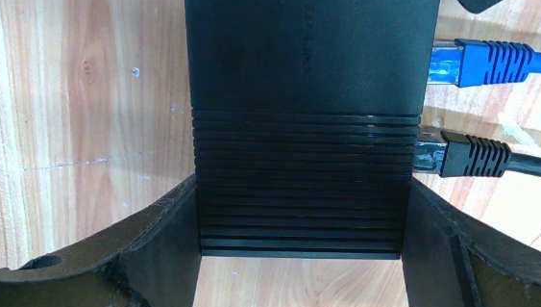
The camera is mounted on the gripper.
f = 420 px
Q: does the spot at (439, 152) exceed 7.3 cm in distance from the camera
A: yep
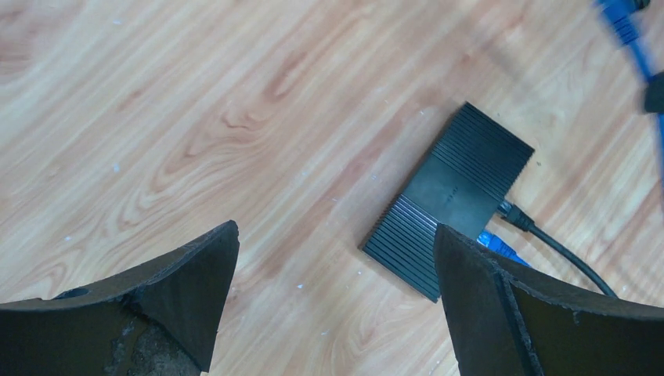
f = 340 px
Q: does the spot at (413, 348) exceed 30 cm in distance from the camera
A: nope
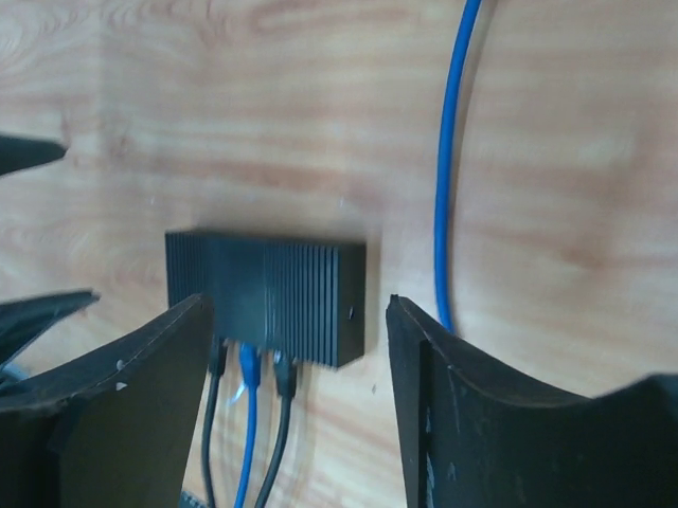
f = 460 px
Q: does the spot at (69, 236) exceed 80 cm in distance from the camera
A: nope
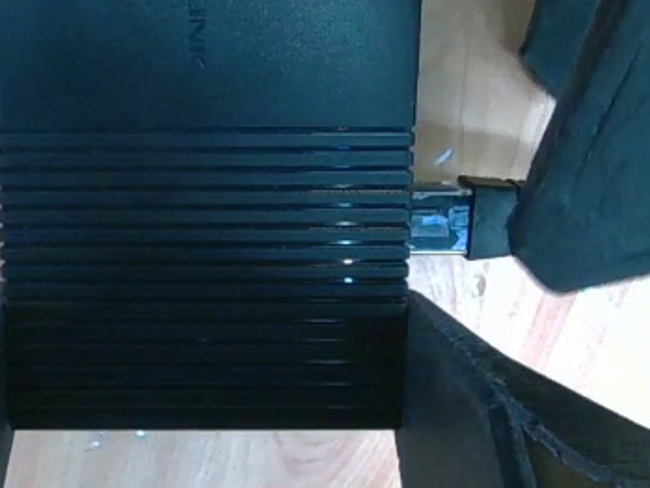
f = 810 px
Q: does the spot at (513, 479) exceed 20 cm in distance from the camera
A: nope
